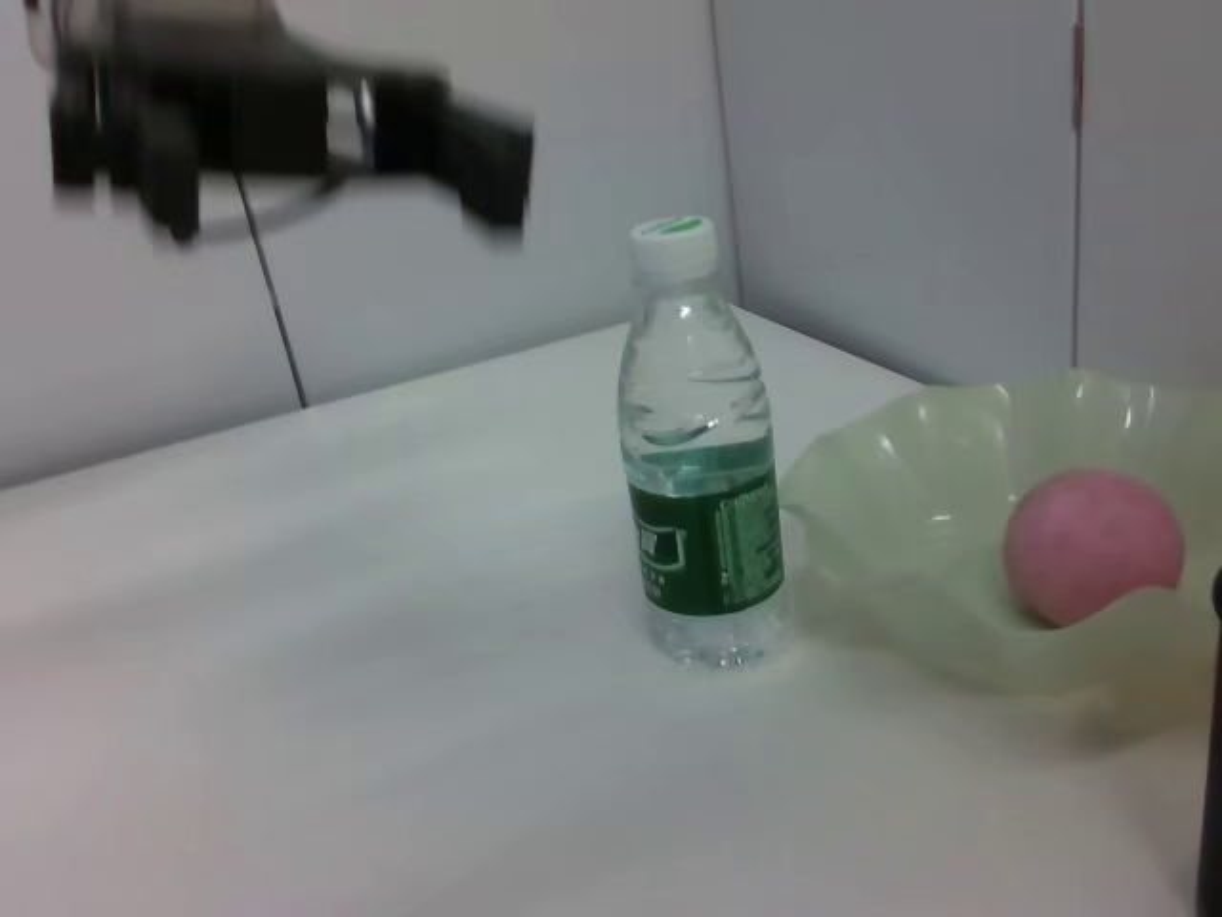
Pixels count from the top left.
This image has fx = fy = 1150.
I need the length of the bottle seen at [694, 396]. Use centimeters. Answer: 18.4
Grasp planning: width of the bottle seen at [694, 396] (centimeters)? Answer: 5.8
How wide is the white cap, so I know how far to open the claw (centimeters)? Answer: 3.0
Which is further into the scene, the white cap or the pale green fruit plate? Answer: pale green fruit plate
